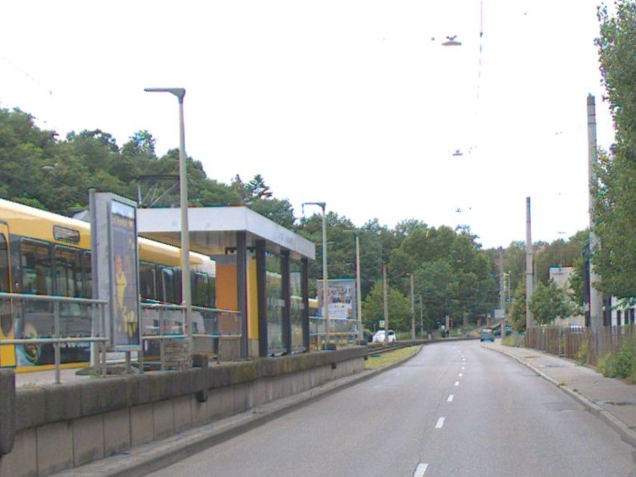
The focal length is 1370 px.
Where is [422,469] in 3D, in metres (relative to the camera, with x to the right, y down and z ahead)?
(1.24, 2.65, 16.31)

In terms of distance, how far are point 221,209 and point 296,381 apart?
754 centimetres

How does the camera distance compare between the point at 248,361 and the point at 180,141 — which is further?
the point at 248,361

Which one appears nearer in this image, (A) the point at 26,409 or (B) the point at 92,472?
(A) the point at 26,409

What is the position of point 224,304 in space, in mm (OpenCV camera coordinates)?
(-1771, 1214, 26753)

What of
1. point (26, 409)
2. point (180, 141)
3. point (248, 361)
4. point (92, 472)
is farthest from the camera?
point (248, 361)

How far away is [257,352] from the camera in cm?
2828

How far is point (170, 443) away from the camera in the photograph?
18587 mm

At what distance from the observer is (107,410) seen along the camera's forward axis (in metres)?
15.9

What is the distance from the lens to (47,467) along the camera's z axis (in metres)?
14.0

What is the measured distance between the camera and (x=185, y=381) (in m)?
20.0

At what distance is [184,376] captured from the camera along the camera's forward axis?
20.0 meters

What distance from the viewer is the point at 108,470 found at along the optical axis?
14872 mm

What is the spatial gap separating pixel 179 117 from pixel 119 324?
541 cm

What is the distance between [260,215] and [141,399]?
10.2 meters

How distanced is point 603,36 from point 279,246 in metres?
9.02

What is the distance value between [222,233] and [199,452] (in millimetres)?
8161

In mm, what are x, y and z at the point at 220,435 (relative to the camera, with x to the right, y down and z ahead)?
(-1377, 2684, 19818)

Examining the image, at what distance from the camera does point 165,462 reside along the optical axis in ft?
54.2

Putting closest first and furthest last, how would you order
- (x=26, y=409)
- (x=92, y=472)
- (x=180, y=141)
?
1. (x=26, y=409)
2. (x=92, y=472)
3. (x=180, y=141)

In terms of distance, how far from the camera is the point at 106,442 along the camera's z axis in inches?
641

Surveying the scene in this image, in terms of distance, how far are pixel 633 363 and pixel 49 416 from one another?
91.1ft
